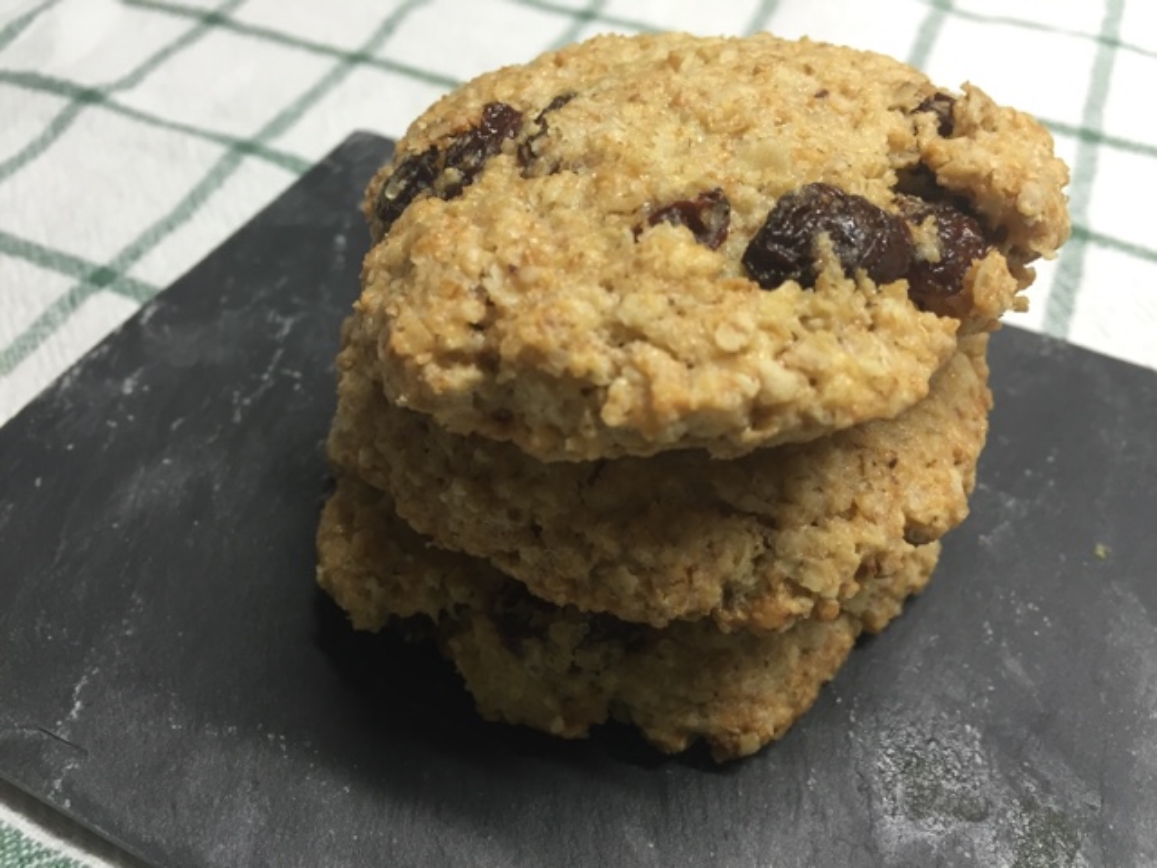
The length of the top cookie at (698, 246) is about 7.3cm.
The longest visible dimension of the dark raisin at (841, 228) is 1.7cm.
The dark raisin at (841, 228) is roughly 1.0cm across.
